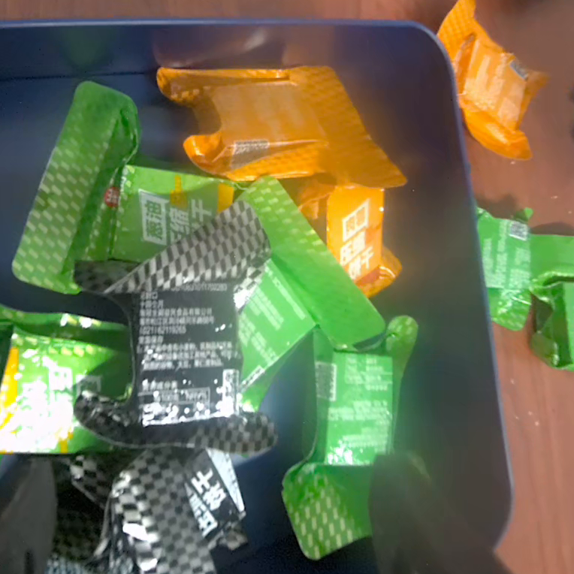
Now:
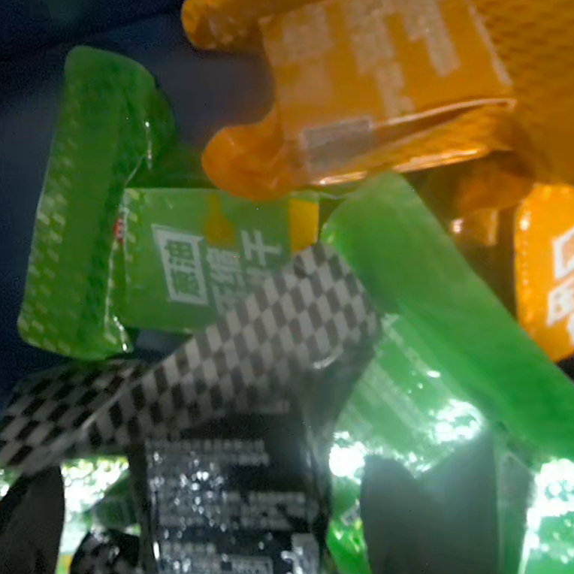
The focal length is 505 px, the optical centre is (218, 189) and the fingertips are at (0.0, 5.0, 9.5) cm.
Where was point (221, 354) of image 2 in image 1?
[188, 254]
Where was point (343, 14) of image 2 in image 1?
[247, 93]
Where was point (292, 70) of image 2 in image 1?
[226, 113]
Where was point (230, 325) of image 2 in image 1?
[192, 240]
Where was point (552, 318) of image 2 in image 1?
[342, 263]
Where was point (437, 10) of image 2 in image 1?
[292, 99]
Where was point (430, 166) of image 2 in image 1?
[287, 177]
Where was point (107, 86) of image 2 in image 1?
[106, 107]
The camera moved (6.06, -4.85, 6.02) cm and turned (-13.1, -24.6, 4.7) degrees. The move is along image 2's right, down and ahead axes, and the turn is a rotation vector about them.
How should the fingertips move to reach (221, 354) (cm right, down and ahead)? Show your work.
Match in image 1: (188, 254)
Lens distortion: small
With the camera's turn undone = (188, 254) rotated by (13.1, 24.6, -4.7) degrees = (415, 130)
Disparity in y = 130 − 354 = -224 px
Pixels from centre = 130 − 189 = -59 px
Depth = (focal length × move down − pixels from centre × move ahead) / disparity = (505 × (-4.85) − (-59) × 6.02) / (-224) = (-2449.25 − (-355.18)) / (-224) = -2094.07 / (-224) = 9.3 cm
Right of the camera ≈ 0.0 cm
Down from the camera ≈ 2.9 cm
Offset = (right, down, depth) − fingertips = (0.0, 2.9, 9.3) − (0.0, 5.0, 9.5) = (0.0, -2.1, -0.2) cm
Would closing now pinch that exact spot? no
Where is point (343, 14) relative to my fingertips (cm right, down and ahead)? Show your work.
Match in image 1: (247, 93)
Lens distortion: small
With the camera's turn undone = (247, 93) rotated by (13.1, 24.6, -4.7) degrees = (483, -71)
Disparity in x = 483 − 343 = 140 px
Pixels from centre = 483 − 218 = 265 px
Depth = (focal length × move right − pixels from centre × move ahead) / disparity = (505 × 6.06 − 265 × 6.02) / 140 = (3060.3 − 1595.3) / 140 = 1465 / 140 = 10.5 cm
Right of the camera ≈ 2.6 cm
Down from the camera ≈ -3.4 cm
Offset = (right, down, depth) − fingertips = (2.6, -3.4, 10.5) − (0.0, 5.0, 9.5) = (2.6, -8.4, 1.0) cm
Would closing now pinch that exact spot? no
